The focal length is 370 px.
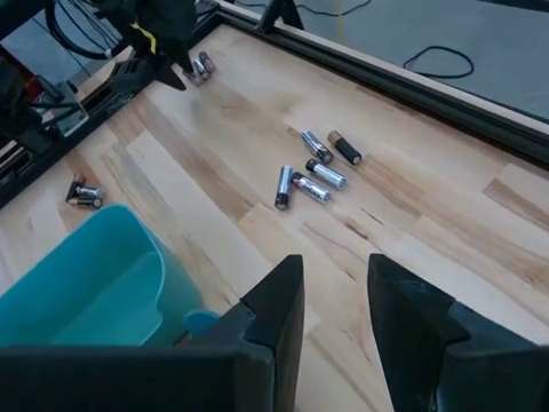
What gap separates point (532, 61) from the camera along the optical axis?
1.428 m

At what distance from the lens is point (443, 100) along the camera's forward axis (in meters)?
0.366

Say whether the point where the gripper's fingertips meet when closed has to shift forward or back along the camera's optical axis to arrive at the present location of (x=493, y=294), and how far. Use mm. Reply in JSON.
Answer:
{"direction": "forward", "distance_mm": 164}

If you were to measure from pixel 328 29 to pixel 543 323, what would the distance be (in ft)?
6.951

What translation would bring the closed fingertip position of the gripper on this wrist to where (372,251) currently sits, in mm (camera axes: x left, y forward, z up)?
(-72, 223, -21)

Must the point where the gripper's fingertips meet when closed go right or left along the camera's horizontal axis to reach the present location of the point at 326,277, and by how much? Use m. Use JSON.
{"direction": "right", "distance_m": 0.031}

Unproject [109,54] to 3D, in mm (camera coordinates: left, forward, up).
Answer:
(602, 1388, 554)

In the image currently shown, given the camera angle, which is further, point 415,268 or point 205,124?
point 205,124

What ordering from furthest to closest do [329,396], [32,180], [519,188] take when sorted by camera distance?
[32,180], [519,188], [329,396]

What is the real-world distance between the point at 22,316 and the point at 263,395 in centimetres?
42.9

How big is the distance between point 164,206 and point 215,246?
0.109 m

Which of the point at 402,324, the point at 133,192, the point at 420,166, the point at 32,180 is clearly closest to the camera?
the point at 402,324

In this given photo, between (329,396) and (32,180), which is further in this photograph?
(32,180)

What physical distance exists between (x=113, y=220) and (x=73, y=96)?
38.3 centimetres

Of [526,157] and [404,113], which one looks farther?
[404,113]

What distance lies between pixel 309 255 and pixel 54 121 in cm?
51.9

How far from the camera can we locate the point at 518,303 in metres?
0.262

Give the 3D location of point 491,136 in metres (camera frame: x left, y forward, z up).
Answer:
(-0.202, 0.333, 0.065)

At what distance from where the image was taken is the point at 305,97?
478 mm

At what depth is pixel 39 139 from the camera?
0.614 meters

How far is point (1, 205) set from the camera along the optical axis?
2.032 ft

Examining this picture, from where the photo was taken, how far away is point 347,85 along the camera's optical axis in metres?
0.460

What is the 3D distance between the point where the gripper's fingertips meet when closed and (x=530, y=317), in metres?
0.232

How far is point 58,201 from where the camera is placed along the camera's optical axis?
0.568m

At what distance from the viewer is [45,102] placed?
2.194 feet

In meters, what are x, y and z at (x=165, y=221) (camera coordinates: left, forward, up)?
(0.131, 0.456, -0.019)

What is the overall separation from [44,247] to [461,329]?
57.9 centimetres
